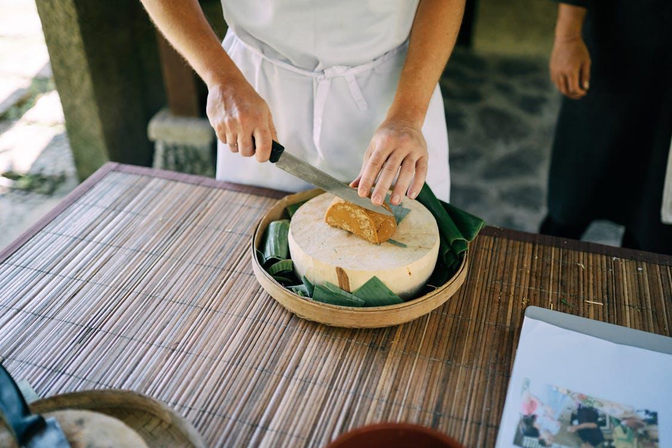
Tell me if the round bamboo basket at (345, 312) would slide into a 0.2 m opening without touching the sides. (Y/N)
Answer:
N.
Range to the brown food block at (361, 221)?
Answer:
1.35 m.
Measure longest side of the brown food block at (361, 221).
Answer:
0.12 m.
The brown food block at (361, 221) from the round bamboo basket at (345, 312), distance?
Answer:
0.17 m.
